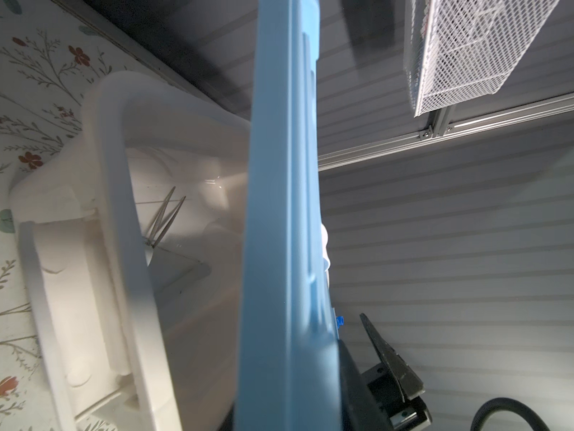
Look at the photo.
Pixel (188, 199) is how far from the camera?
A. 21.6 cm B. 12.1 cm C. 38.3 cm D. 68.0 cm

C.

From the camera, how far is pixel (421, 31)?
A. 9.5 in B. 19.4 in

A.

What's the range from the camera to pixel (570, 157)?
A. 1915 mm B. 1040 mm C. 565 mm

C.

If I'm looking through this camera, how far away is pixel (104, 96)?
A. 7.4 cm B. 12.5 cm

B.

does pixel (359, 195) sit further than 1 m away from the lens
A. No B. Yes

A.

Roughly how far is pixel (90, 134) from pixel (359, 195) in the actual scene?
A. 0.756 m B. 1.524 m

A.

